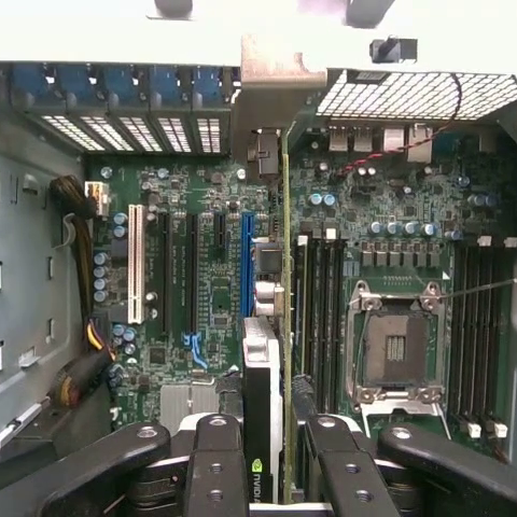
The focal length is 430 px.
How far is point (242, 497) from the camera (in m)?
0.074
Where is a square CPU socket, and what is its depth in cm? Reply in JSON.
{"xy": [396, 338], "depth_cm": 32.5}
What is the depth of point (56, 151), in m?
0.264
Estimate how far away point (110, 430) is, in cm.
30.7
